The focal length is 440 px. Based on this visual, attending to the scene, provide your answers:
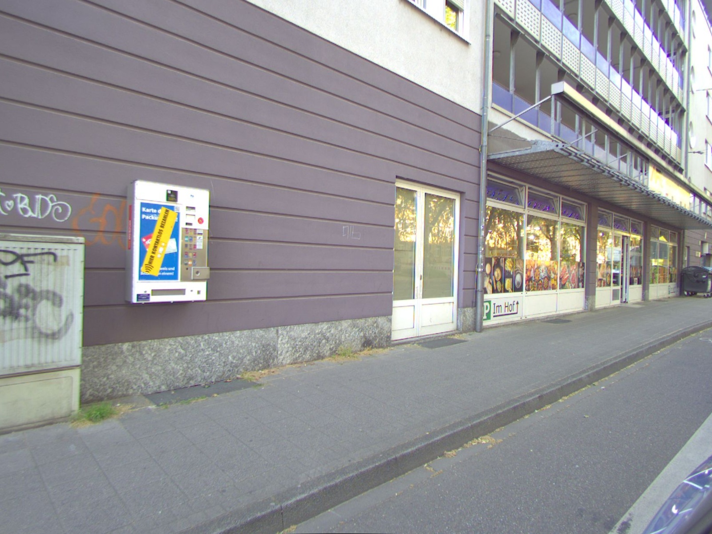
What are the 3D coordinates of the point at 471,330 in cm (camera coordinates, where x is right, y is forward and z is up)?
(208, 807, -111)

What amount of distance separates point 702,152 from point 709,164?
87.7 inches

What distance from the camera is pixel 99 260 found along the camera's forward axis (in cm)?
376

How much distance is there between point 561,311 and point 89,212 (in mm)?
10902

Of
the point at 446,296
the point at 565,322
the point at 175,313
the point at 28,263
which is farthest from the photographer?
the point at 565,322

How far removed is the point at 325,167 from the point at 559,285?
8134 mm

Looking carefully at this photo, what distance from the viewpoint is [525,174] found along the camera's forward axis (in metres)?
9.59

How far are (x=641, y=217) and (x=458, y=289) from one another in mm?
12555

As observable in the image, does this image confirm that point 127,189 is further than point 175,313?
No

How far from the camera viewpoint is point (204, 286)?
4416 mm

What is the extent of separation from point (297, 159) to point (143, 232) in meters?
2.11

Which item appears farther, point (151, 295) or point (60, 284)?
point (151, 295)

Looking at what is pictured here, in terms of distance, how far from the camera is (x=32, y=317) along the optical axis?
3.16 meters

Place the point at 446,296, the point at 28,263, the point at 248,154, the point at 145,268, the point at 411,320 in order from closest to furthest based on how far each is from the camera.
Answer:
the point at 28,263 → the point at 145,268 → the point at 248,154 → the point at 411,320 → the point at 446,296

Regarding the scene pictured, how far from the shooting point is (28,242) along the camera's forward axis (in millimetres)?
3143

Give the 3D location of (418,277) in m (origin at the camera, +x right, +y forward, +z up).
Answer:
(1.01, 7.21, -0.16)

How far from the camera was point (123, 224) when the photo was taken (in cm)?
390

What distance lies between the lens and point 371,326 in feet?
20.5

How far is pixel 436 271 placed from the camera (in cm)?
764

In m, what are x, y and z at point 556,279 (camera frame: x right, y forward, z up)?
(4.99, 11.18, -0.30)

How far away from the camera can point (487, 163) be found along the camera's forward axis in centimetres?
825

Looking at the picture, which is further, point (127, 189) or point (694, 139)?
point (694, 139)

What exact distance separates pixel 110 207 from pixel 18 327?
1.19 metres
